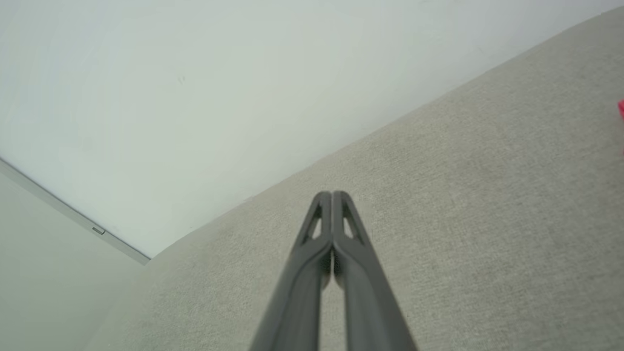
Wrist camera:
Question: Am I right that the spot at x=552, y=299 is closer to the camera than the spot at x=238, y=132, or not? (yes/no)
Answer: yes

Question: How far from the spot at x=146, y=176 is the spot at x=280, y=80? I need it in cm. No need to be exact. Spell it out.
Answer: fifty centimetres

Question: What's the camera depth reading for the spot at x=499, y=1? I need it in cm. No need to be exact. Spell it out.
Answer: forty-nine centimetres

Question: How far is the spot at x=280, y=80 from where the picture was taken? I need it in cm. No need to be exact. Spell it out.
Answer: sixty-four centimetres

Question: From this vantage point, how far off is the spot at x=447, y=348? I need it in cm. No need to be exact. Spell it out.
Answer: eighteen centimetres

